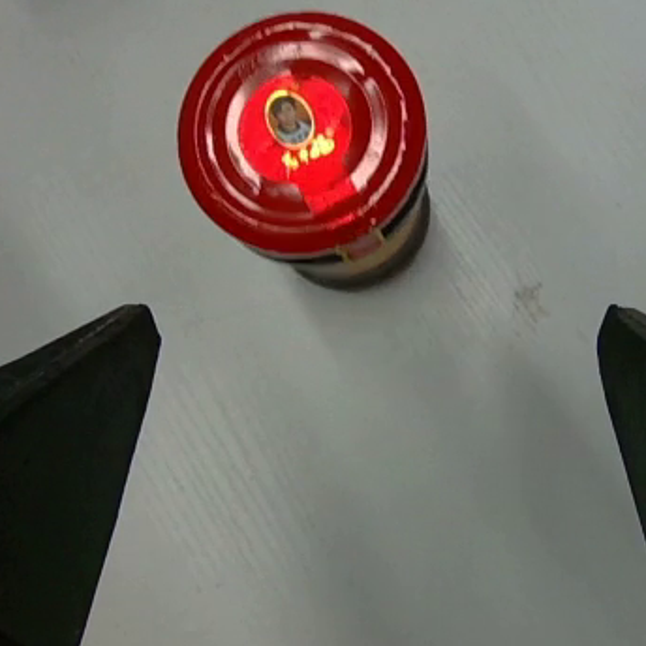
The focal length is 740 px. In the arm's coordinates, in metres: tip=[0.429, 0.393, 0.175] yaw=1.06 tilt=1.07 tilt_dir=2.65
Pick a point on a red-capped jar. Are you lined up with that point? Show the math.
Red-capped jar: pixel (301, 115)
Where the gripper would land if lowered vertically: (398, 347)
Gap right in the image ≈ -0.020 m
Gap up in the image ≈ 0.054 m
Image right, in the arm's axes = (cos(yaw), sin(yaw)) = (cos(1.06), sin(1.06)) = (0.489, 0.872)
Image up, in the arm's axes = (-sin(yaw), cos(yaw)) = (-0.872, 0.489)
Move = gap right · image right + gap up · image up = -0.020 · (0.489, 0.872) + 0.054 · (-0.872, 0.489) = (-0.057, 0.009) m
Target = tip + move = (0.429, 0.393) + (-0.057, 0.009) = (0.372, 0.402) m
Length of the move = √((-0.057)² + 0.009²) = 0.058 m
Lined up (within 0.02 m)? 0.058 ≥ 0.02, so no
